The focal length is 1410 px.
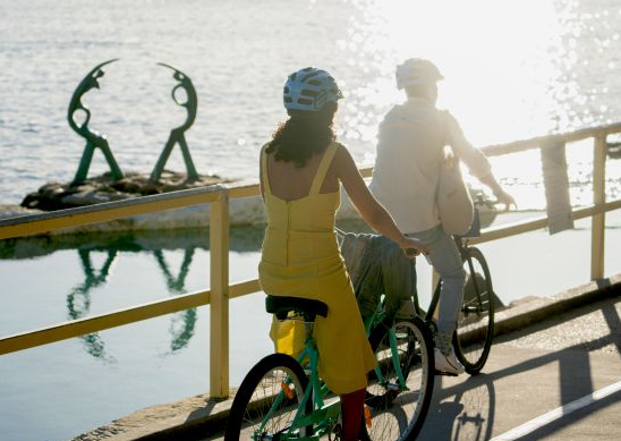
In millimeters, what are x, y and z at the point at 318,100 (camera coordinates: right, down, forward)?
(32, -448, 5267)

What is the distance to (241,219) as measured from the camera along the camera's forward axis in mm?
22850

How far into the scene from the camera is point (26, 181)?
38850 mm

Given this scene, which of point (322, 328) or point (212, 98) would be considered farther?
point (212, 98)

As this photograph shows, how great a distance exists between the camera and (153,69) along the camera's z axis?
80.1 metres

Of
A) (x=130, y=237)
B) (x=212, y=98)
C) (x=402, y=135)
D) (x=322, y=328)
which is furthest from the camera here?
(x=212, y=98)

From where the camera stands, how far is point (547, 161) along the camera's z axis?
9.30 metres

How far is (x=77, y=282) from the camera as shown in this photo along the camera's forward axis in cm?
1801

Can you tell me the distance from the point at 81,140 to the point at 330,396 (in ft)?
142

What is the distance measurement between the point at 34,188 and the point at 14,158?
7.58 metres

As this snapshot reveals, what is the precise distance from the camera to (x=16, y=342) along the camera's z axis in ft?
19.9

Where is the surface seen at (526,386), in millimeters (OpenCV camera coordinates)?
(1149, 881, 7506)

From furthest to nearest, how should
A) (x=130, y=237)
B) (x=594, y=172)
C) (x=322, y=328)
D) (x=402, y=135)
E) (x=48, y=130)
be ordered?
(x=48, y=130) → (x=130, y=237) → (x=594, y=172) → (x=402, y=135) → (x=322, y=328)

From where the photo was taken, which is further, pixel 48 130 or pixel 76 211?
pixel 48 130

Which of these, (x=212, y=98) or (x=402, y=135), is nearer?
(x=402, y=135)

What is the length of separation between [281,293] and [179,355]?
7.87 meters

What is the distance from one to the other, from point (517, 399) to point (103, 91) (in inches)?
2470

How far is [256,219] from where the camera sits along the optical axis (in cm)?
2289

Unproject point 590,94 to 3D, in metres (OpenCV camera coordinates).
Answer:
(14.75, -6.62, 74.04)

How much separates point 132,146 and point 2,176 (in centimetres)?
926

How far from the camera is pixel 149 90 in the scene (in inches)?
2701

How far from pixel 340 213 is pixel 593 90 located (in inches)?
2235

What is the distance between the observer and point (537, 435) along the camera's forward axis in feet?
21.6
